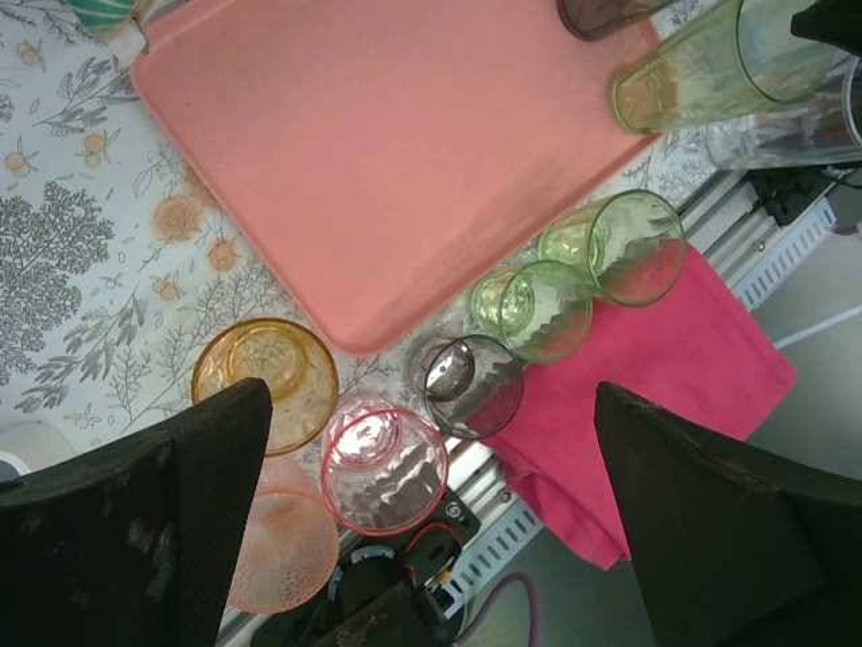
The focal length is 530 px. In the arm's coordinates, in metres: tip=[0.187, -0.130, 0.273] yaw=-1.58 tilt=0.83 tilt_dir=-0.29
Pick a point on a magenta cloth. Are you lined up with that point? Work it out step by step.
Magenta cloth: pixel (692, 353)
Spot straight below the gripper: (334, 321)
Error right in the picture ≈ 0.305 m
Error up in the picture ≈ -0.032 m
Picture right, in the arm's axes = (cos(yaw), sin(yaw)) = (cos(-1.58), sin(-1.58)) = (-0.009, -1.000)
Picture up, in the arm's axes = (-sin(yaw), cos(yaw)) = (1.000, -0.009)
Move = error right · picture right + error up · picture up = 0.305 · (-0.009, -1.000) + (-0.032) · (1.000, -0.009) = (-0.035, -0.305) m
Target = tip + move = (0.187, -0.130) + (-0.035, -0.305) = (0.152, -0.435) m
Length of the move = √((-0.035)² + (-0.305)²) = 0.307 m
Lined up (within 0.02 m)? 0.307 ≥ 0.02, so no
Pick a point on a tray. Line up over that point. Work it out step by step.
Tray: pixel (387, 144)
Spot straight below the gripper: (334, 321)
Error right in the picture ≈ 0.041 m
Error up in the picture ≈ 0.133 m
Picture right, in the arm's axes = (cos(yaw), sin(yaw)) = (cos(-1.58), sin(-1.58)) = (-0.009, -1.000)
Picture up, in the arm's axes = (-sin(yaw), cos(yaw)) = (1.000, -0.009)
Move = error right · picture right + error up · picture up = 0.041 · (-0.009, -1.000) + 0.133 · (1.000, -0.009) = (0.133, -0.042) m
Target = tip + move = (0.187, -0.130) + (0.133, -0.042) = (0.320, -0.172) m
Length of the move = √(0.133² + (-0.042)²) = 0.139 m
Lined up to begin with (within 0.02 m)? 0.139 ≥ 0.02, so no
